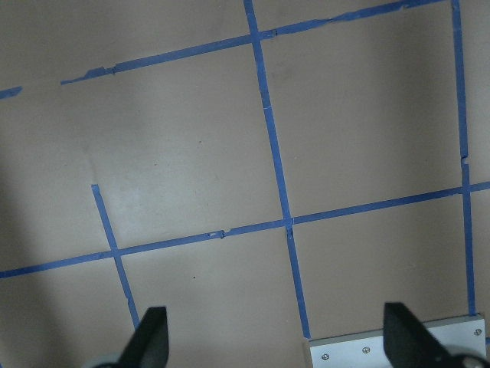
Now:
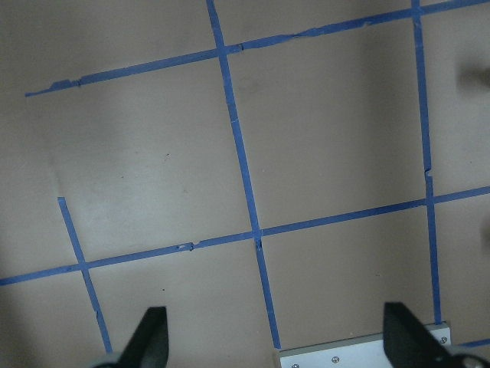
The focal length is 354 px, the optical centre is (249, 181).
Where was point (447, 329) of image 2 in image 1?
[482, 320]
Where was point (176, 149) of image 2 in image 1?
[208, 137]
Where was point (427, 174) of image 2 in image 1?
[464, 162]
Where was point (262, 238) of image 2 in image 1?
[294, 226]
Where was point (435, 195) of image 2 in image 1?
[471, 183]
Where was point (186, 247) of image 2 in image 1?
[217, 235]
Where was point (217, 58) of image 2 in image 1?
[250, 44]
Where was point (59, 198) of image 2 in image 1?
[93, 186]
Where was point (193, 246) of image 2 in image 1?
[224, 234]
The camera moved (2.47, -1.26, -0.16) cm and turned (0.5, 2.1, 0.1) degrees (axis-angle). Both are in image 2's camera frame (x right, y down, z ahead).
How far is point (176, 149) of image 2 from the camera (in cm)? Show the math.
Match in image 1: (208, 137)
Lens distortion: small
With the camera's turn undone = (208, 137) rotated by (-0.5, -2.1, -0.1) degrees = (195, 140)
Parallax in x = 195 - 176 = 19 px
Pixels from centre = 195 - 249 = -54 px
Depth = (focal length * move right - pixels from centre * move ahead) / parallax = (354 * 2.47 - (-54) * (-0.16)) / 19 = (874.38 - 8.64) / 19 = 865.74 / 19 = 45.6 cm
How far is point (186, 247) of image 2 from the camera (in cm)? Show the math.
Match in image 1: (217, 235)
Lens distortion: small
With the camera's turn undone = (217, 235) rotated by (-0.5, -2.1, -0.1) degrees = (204, 238)
Parallax in x = 204 - 186 = 18 px
Pixels from centre = 204 - 249 = -45 px
Depth = (focal length * move right - pixels from centre * move ahead) / parallax = (354 * 2.47 - (-45) * (-0.16)) / 18 = (874.38 - 7.2) / 18 = 867.18 / 18 = 48.2 cm
